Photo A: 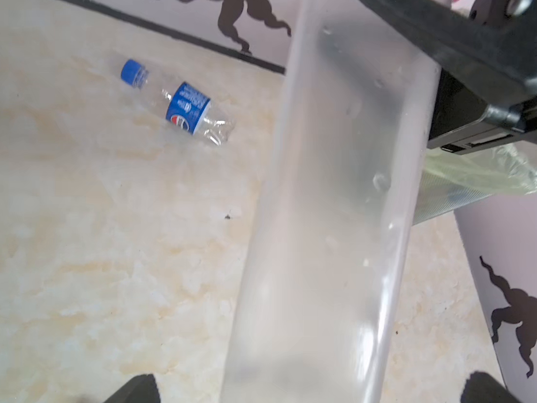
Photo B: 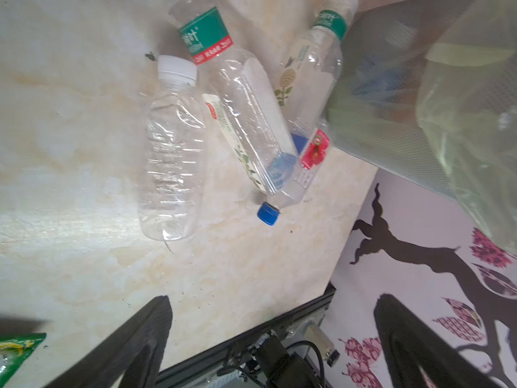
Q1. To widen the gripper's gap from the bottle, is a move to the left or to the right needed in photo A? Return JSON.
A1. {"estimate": "right"}

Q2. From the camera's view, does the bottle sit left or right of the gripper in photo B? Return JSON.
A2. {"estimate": "left"}

